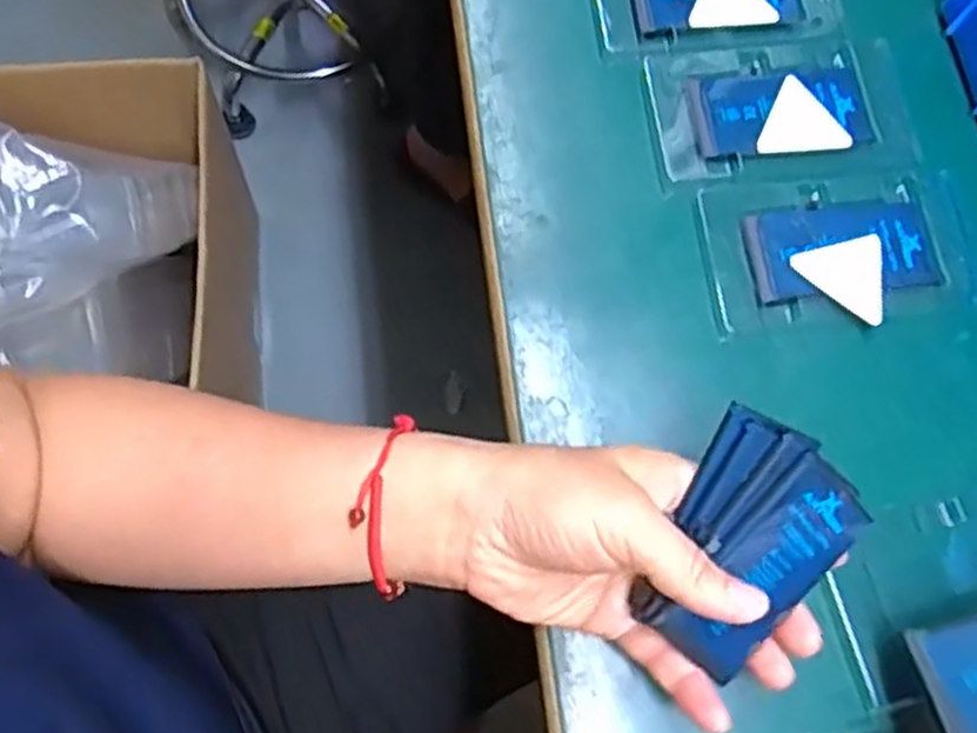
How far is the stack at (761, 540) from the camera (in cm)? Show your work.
Opposite edges: (814, 439), (656, 634)
True size ≈ 9.3 cm
Size in the image = sqrt((814 - 656)^2 + (634 - 439)^2) = 251 px
Focal length ≈ 880 px
Distance from the camera = focal length * true size / size in the image = 880 * 9.3 / 251 = 32.6 cm
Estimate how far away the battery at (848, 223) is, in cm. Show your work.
Opposite edges: (748, 260), (933, 241)
True size ≈ 8.7 cm
Size in the image = sqrt((933 - 748)^2 + (260 - 241)^2) = 186 px
Distance from the camera = focal length * true size / size in the image = 880 * 8.7 / 186 = 41.2 cm
